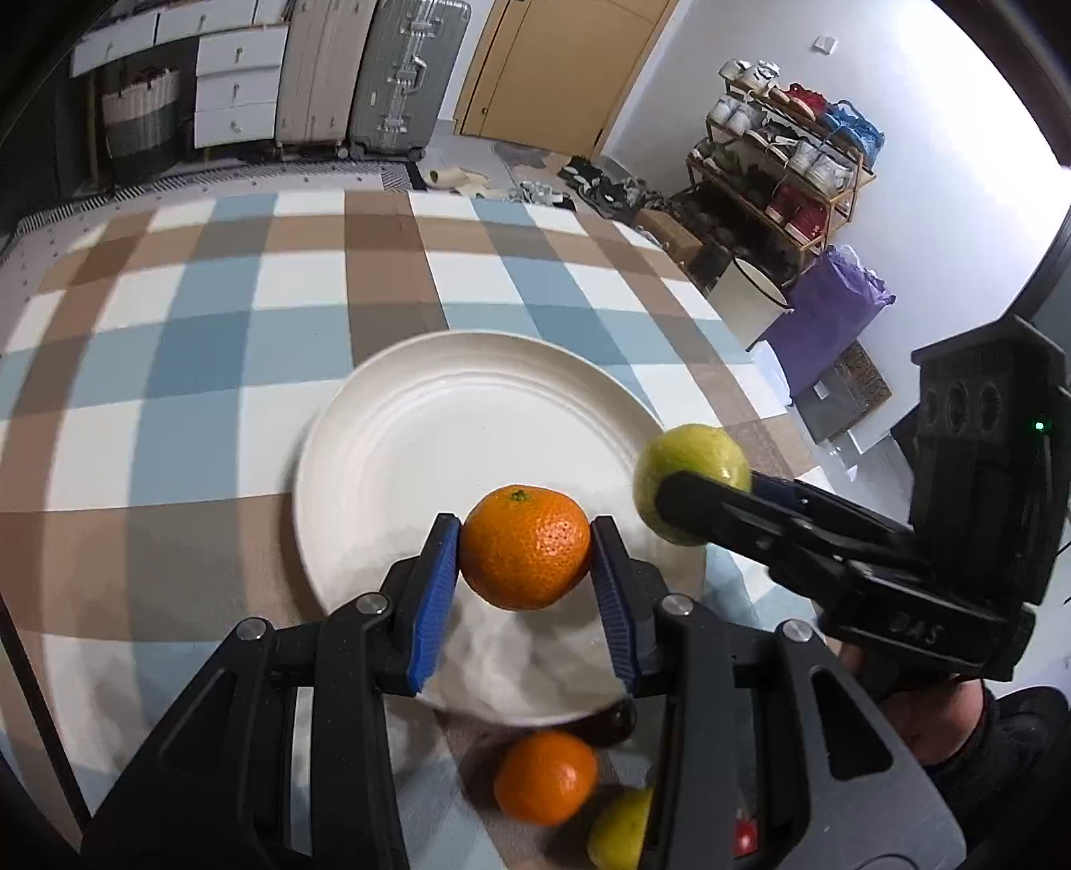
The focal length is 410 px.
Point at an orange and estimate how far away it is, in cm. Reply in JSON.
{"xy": [526, 539], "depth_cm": 11.1}
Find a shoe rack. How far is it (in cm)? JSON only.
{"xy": [842, 203], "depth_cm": 97.3}
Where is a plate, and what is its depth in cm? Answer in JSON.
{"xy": [448, 418], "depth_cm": 21.2}
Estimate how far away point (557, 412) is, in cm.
24.0
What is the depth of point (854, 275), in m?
0.92
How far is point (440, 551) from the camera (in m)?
0.10
